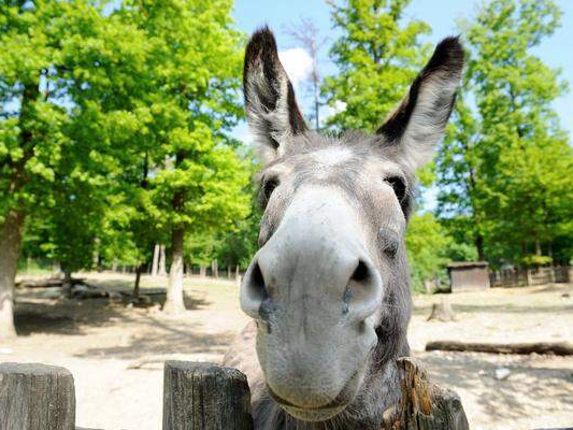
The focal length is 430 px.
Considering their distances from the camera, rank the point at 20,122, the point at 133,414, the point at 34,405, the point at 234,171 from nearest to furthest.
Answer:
1. the point at 34,405
2. the point at 133,414
3. the point at 20,122
4. the point at 234,171

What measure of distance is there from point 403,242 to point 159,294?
84.4 feet

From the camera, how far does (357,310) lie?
131 centimetres

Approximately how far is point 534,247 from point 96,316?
30440mm

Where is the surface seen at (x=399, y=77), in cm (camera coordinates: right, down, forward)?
(460, -560, 1764)

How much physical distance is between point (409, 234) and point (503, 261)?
4920 centimetres

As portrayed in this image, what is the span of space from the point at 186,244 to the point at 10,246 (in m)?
27.1

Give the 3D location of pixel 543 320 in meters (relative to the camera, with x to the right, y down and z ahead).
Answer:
(7.61, 3.14, 12.95)

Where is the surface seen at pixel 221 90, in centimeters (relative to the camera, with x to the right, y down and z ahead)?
(-294, -564, 1935)

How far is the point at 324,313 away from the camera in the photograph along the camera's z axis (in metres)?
1.26

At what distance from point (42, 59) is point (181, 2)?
716 cm

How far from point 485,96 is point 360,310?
33.6 meters

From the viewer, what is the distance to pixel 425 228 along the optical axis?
18.4m

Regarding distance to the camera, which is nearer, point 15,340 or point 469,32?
point 15,340

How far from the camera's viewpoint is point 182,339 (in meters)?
12.9

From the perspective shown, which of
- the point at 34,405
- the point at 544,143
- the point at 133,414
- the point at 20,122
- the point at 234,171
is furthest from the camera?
the point at 544,143

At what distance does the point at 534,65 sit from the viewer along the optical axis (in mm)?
29358

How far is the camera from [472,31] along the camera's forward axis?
100ft

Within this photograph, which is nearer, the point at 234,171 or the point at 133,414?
the point at 133,414

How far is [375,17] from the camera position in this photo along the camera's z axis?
19.0 metres

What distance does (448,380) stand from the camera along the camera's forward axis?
722 cm

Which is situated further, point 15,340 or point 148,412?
point 15,340

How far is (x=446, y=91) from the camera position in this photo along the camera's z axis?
2.78 metres
